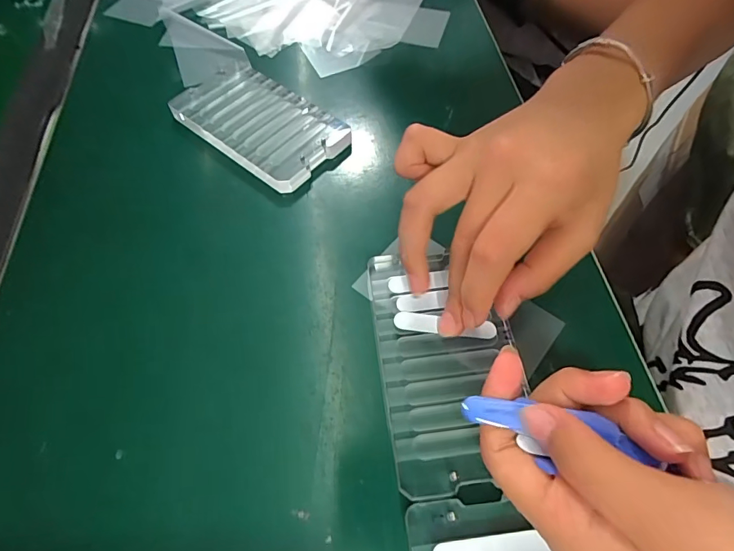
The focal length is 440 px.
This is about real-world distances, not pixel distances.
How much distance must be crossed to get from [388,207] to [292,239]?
0.064 m

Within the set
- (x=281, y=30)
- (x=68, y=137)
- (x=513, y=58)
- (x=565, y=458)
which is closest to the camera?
(x=565, y=458)

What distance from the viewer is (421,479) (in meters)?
0.197

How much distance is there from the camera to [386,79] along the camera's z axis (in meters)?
0.340

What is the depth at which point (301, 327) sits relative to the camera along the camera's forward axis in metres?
0.240

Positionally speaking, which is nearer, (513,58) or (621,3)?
(621,3)

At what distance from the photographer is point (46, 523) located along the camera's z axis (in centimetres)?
19.3

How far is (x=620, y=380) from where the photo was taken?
0.156 meters

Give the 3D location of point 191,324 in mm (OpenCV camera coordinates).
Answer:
(-97, 27, 241)

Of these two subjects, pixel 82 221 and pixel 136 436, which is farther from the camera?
pixel 82 221

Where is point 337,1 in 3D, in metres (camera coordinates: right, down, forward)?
(-0.026, -0.243, 0.387)

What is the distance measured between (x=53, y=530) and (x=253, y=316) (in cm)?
12.8

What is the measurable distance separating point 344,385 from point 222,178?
0.552ft

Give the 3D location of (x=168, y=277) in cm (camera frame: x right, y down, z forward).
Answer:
(-11.6, 0.1, 25.4)

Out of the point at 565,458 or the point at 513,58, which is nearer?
the point at 565,458

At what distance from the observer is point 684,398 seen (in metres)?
0.212

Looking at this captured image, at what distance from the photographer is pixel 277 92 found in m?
0.323

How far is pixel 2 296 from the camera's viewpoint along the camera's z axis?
0.815 ft

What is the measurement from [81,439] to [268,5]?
374mm

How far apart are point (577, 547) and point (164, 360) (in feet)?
0.661

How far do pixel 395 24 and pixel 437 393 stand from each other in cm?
32.3

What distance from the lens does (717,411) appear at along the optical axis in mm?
203

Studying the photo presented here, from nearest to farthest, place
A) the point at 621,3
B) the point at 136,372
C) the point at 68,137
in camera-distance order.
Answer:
the point at 136,372 → the point at 68,137 → the point at 621,3
